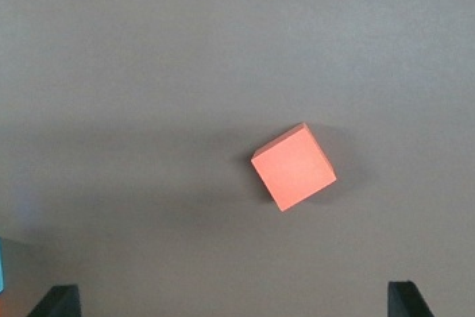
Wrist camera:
* **the orange block at (x=292, y=165) width across (cm):** 6.4
